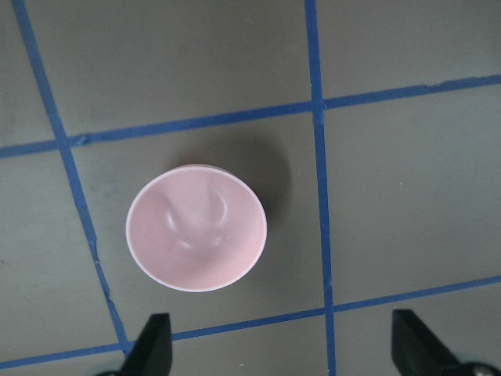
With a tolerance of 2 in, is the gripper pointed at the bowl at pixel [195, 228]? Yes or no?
no
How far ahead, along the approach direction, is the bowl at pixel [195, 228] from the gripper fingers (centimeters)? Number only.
20.3
